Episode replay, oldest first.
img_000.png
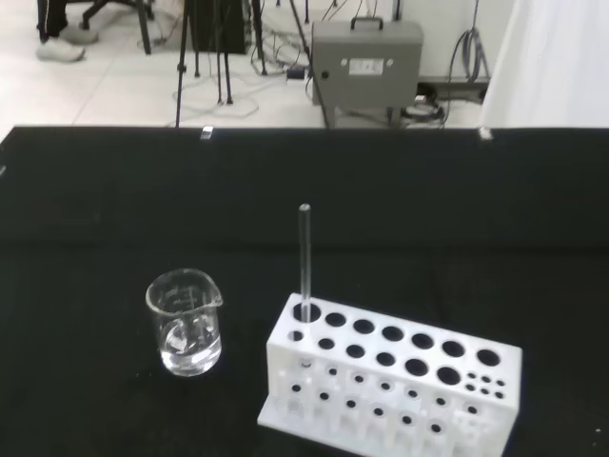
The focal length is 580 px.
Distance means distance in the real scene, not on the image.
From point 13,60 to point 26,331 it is 296 cm.
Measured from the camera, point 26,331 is 67 cm away.
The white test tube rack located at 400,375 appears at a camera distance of 51 cm.
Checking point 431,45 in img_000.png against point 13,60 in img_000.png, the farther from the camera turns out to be point 13,60 in img_000.png.
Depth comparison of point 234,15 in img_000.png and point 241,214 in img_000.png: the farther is point 234,15 in img_000.png.
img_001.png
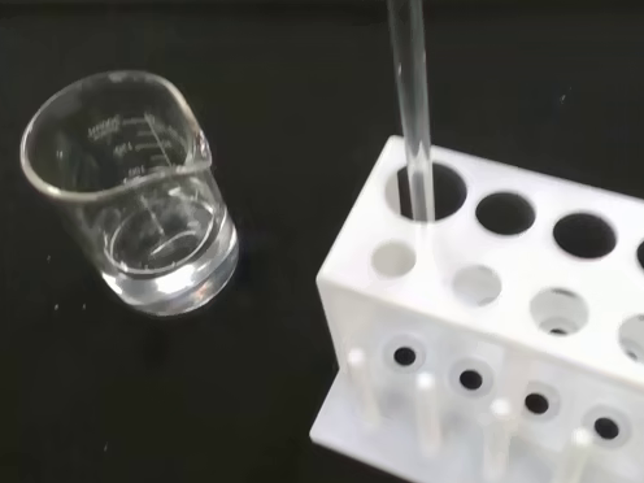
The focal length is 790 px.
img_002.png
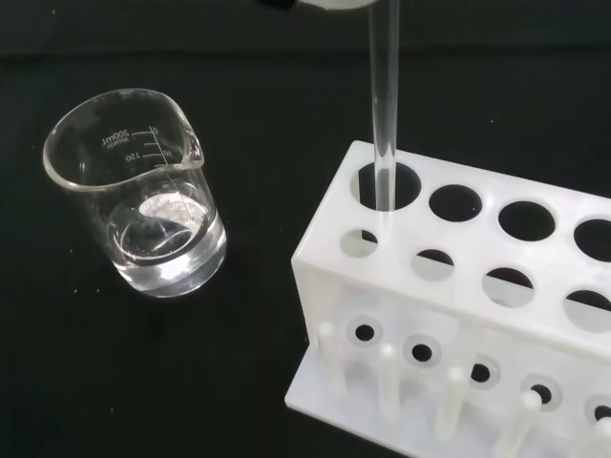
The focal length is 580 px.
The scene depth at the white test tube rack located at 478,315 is 21 cm.
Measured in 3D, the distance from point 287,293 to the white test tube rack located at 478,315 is 14 cm.
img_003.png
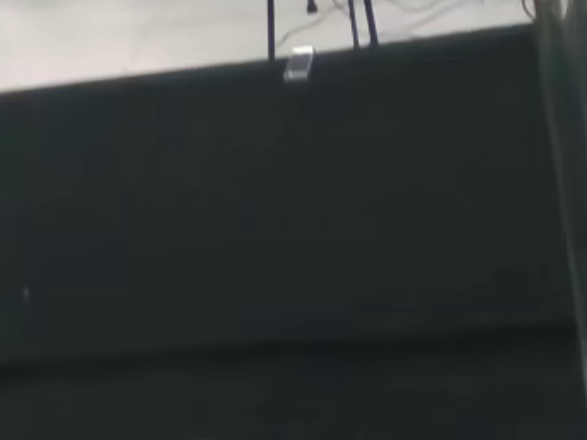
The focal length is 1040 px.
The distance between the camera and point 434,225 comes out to 56 cm.
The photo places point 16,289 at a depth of 60 cm.
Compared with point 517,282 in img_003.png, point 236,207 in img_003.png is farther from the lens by 11 cm.
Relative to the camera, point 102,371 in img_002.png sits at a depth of 31 cm.
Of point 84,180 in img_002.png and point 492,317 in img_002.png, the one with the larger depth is point 84,180 in img_002.png.
